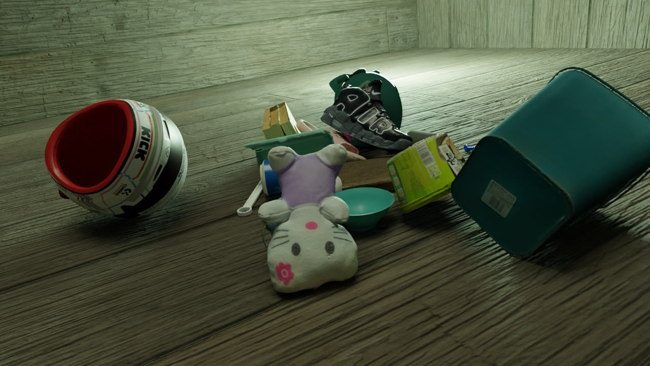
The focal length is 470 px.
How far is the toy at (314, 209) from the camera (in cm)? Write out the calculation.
Edges: (284, 146), (299, 291)
Real size across the view ≈ 21.0 cm
Apparent size = sqrt((299 - 284)^2 + (291 - 146)^2) = 146 px
Depth = focal length * real size / apparent size = 470 * 21.0 / 146 = 67.6 cm
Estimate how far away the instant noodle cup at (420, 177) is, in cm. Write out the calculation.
Edges: (394, 187), (460, 154)
Real size across the view ≈ 12.9 cm
Apparent size = sqrt((460 - 394)^2 + (187 - 154)^2) = 74 px
Depth = focal length * real size / apparent size = 470 * 12.9 / 74 = 81.9 cm
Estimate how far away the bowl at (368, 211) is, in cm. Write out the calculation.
Edges: (335, 195), (394, 195)
Real size across the view ≈ 10.2 cm
Apparent size = 394 - 335 = 59 px
Depth = focal length * real size / apparent size = 470 * 10.2 / 59 = 81.3 cm
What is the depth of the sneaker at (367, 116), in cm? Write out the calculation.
Edges: (356, 86), (392, 151)
Real size across the view ≈ 17.7 cm
Apparent size = sqrt((392 - 356)^2 + (151 - 86)^2) = 74 px
Depth = focal length * real size / apparent size = 470 * 17.7 / 74 = 112.4 cm
